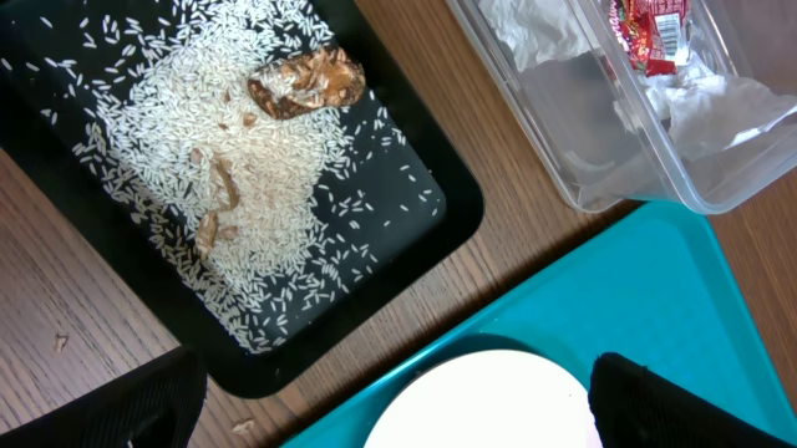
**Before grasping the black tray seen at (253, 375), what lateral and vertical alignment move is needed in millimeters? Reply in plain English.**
Getting the TCP in line with the black tray seen at (253, 375) takes 88 mm left and 115 mm down.

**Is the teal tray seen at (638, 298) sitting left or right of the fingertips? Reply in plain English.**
Measured against the claw, the teal tray seen at (638, 298) lies right.

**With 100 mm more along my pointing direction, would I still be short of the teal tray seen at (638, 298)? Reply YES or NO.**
YES

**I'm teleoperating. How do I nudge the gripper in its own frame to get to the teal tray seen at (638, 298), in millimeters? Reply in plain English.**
In the end effector's own frame, reaching the teal tray seen at (638, 298) takes a move of 188 mm right, 119 mm down and 190 mm forward.

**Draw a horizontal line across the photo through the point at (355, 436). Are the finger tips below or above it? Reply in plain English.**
In the photo, the finger tips are above the point at (355, 436).

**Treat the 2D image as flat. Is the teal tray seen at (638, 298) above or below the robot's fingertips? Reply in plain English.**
The teal tray seen at (638, 298) appears above the robot's fingertips in the 2D image.

